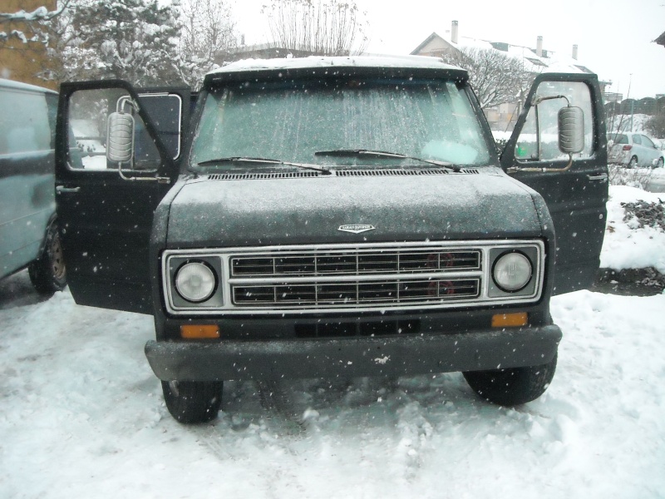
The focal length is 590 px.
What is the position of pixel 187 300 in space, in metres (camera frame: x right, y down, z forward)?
(-0.74, 0.26, 3.00)

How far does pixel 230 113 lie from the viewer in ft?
12.4

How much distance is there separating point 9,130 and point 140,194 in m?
2.57

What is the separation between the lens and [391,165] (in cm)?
358

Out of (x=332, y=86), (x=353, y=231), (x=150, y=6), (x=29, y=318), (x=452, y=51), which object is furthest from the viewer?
(x=452, y=51)

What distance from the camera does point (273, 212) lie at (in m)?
2.98

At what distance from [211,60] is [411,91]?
2098 centimetres

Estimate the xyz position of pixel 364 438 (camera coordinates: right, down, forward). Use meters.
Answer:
(0.18, 1.08, 3.36)

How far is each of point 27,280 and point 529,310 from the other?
6468mm

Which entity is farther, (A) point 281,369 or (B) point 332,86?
(B) point 332,86

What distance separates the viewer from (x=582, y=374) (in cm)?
417

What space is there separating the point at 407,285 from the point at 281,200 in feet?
2.59

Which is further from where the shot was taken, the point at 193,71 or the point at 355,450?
the point at 193,71

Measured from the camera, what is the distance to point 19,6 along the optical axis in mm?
16234

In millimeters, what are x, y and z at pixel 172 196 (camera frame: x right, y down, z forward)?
(-881, -291, 3232)

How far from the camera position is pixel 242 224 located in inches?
116

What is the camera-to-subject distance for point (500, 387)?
3.66m

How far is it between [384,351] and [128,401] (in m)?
1.95

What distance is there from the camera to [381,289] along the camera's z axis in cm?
298

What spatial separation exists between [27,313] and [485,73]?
22340mm

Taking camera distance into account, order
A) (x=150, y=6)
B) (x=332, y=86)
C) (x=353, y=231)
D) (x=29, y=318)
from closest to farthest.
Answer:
(x=353, y=231)
(x=332, y=86)
(x=29, y=318)
(x=150, y=6)

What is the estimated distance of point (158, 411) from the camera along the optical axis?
3.77m

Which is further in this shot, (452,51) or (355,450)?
(452,51)
